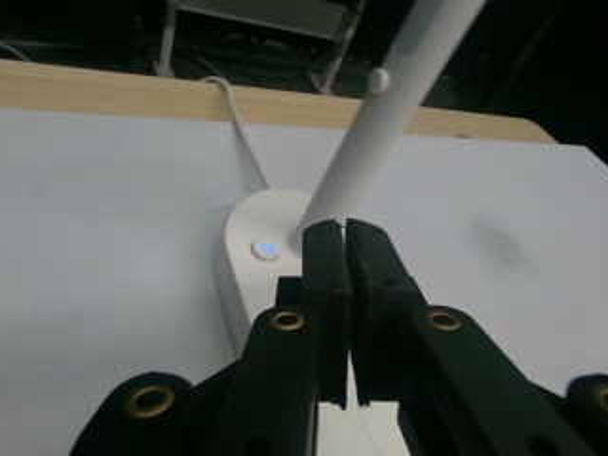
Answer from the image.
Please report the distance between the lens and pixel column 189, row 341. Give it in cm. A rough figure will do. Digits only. 22
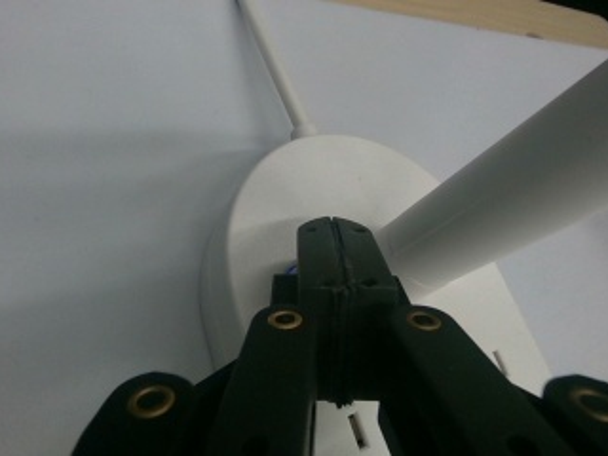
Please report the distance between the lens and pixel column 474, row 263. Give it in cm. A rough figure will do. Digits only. 10
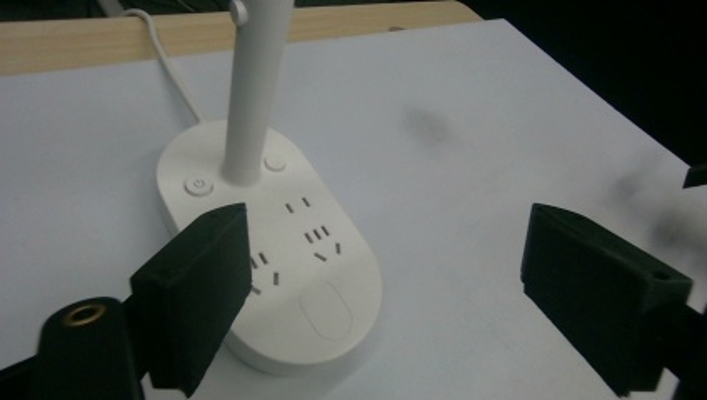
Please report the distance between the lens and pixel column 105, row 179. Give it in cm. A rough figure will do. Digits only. 24
